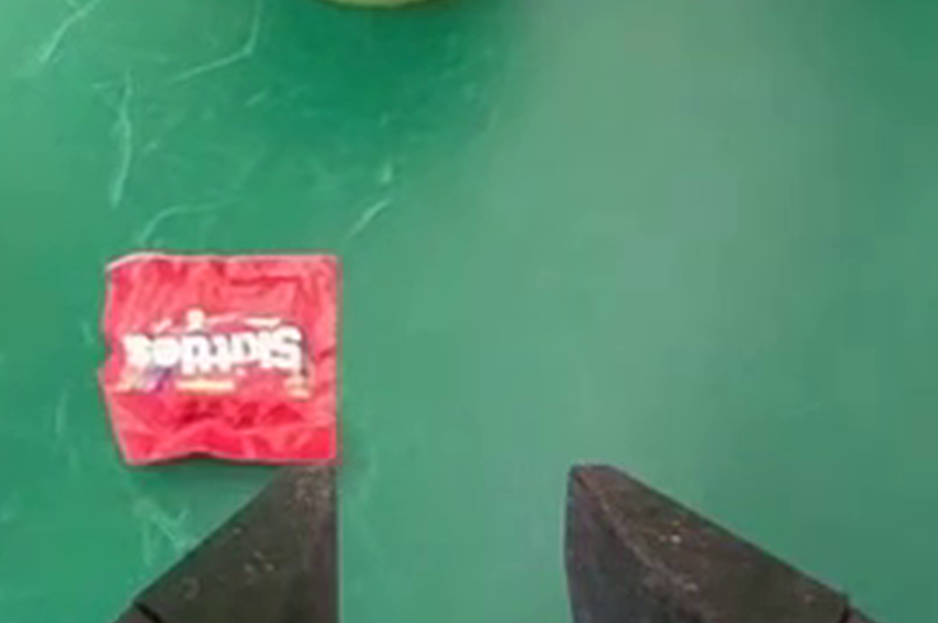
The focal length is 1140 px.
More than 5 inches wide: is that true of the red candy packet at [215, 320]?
No
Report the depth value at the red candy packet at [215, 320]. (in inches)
Approximately 15 inches
